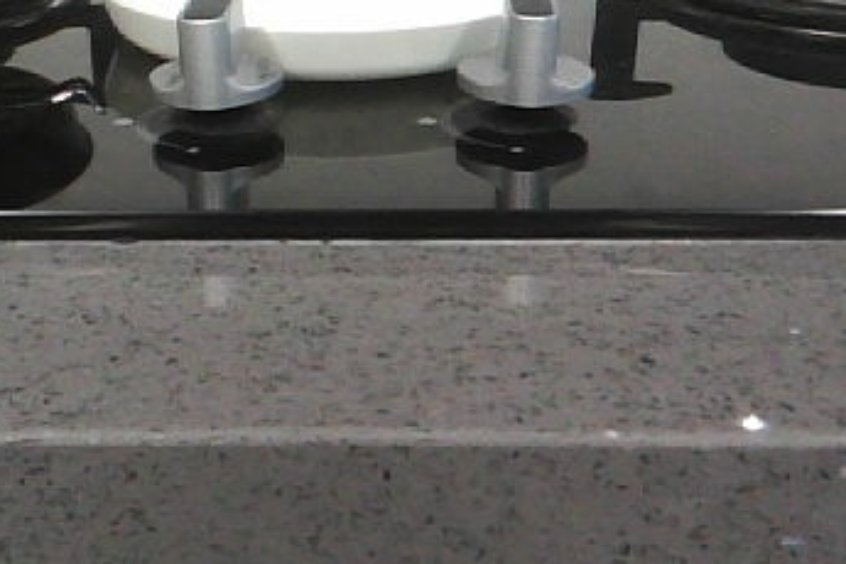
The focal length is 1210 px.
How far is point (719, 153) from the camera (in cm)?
84.2
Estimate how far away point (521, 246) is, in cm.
30.9
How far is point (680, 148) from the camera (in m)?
0.837
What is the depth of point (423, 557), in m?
0.242
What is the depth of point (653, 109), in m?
0.831
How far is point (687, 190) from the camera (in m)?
0.853
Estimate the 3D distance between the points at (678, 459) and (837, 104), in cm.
67.7
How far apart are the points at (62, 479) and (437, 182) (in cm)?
64.0
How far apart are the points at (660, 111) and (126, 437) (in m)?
0.664
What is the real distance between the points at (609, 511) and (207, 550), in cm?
8.0
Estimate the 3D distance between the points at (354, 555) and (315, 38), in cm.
19.4
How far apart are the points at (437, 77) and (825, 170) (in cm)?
54.3
